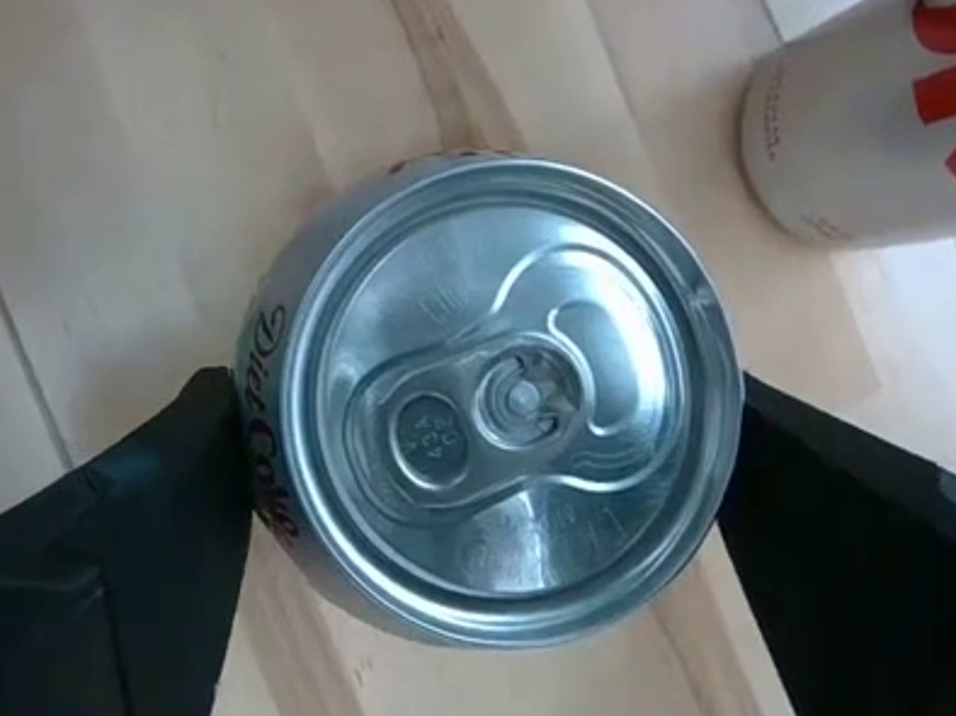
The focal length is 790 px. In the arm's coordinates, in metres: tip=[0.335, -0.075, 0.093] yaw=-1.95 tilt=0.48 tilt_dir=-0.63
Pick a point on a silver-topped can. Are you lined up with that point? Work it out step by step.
Silver-topped can: at (491, 430)
Going straight down, the gripper lands at: (505, 411)
Error right in the image ~ -0.006 m
Error up in the image ~ -0.001 m
Image right, in the arm's axes = (cos(yaw), sin(yaw)) = (cos(-1.95), sin(-1.95)) = (-0.370, -0.929)
Image up, in the arm's axes = (-sin(yaw), cos(yaw)) = (0.929, -0.370)
Move = error right * image right + error up * image up = -0.006 * (-0.370, -0.929) + (-0.001) * (0.929, -0.370) = (0.001, 0.006) m
Goal = tip + move = (0.335, -0.075) + (0.001, 0.006) = (0.336, -0.069) m
Distance to move = sqrt(0.001**2 + 0.006**2) = 0.006 m
Lined up (within 0.02 m)? 0.006 < 0.02, so yes
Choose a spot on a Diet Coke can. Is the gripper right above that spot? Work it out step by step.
Diet Coke can: at (940, 78)
Going straight down, the gripper lands at: (505, 411)
Error right in the image ~ 0.096 m
Error up in the image ~ 0.063 m
Image right, in the arm's axes = (cos(yaw), sin(yaw)) = (cos(-1.95), sin(-1.95)) = (-0.370, -0.929)
Image up, in the arm's axes = (-sin(yaw), cos(yaw)) = (0.929, -0.370)
Move = error right * image right + error up * image up = 0.096 * (-0.370, -0.929) + 0.063 * (0.929, -0.370) = (0.023, -0.112) m
Goal = tip + move = (0.335, -0.075) + (0.023, -0.112) = (0.358, -0.187) m
Distance to move = sqrt(0.023**2 + (-0.112)**2) = 0.114 m
Lined up (within 0.02 m)? 0.114 >= 0.02, so no
